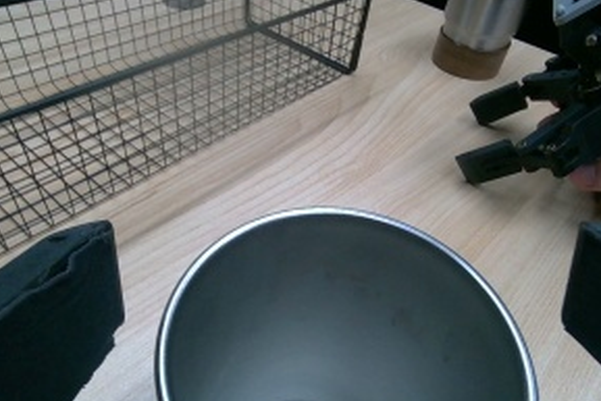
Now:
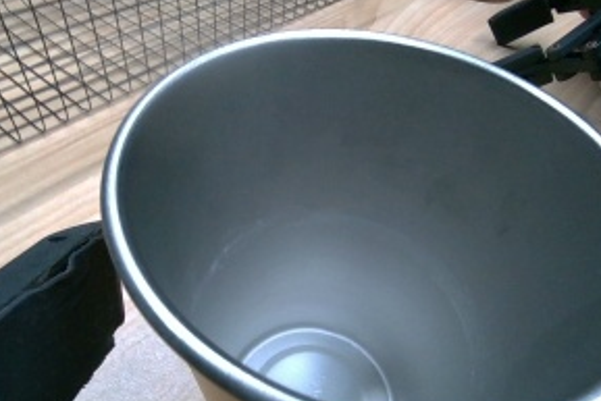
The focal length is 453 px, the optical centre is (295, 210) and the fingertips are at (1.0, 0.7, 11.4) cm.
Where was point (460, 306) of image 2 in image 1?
out of view
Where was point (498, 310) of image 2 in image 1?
out of view
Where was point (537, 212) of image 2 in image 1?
[467, 351]
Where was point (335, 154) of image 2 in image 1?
[320, 284]
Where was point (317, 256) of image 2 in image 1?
[306, 354]
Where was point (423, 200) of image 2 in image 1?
[389, 321]
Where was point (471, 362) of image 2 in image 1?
out of view
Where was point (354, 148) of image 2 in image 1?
[335, 280]
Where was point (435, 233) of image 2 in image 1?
[399, 346]
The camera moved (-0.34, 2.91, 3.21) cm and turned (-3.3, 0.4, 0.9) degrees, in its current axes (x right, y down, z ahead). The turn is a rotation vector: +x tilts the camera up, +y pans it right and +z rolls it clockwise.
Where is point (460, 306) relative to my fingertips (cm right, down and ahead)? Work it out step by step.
In image 1: out of view, so can't triangulate
Depth by eye ≈ 10.7 cm
Right of the camera = (x − centre x) × depth / focal length = (460 − 295) × 10.7 / 453 = 3.9 cm
Down from the camera = (y − centre y) × depth / focal length = (306 − 210) × 10.7 / 453 = 2.3 cm
From the fingertips = (right, down, depth) − fingertips = (3.9, 2.3, 10.7) − (1.0, 0.7, 11.4) = (2.9, 1.6, -0.7) cm
Between the fingers? maybe
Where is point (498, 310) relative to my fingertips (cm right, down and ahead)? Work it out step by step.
In image 1: out of view, so can't triangulate
Depth by eye ≈ 9.4 cm
Right of the camera = (x − centre x) × depth / focal length = (498 − 295) × 9.4 / 453 = 4.2 cm
Down from the camera = (y − centre y) × depth / focal length = (310 − 210) × 9.4 / 453 = 2.1 cm
From the fingertips = (right, down, depth) − fingertips = (4.2, 2.1, 9.4) − (1.0, 0.7, 11.4) = (3.2, 1.4, -2.0) cm
Between the fingers? maybe
